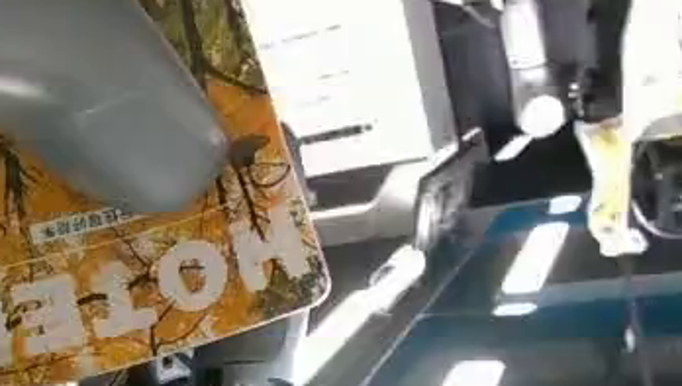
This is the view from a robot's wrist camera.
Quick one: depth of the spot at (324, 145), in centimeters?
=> 799.7 cm
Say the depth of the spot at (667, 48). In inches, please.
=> 71.6 in
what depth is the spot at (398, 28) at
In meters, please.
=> 7.890 m
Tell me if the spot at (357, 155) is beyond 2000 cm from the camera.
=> No
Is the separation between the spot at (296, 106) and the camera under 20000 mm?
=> Yes
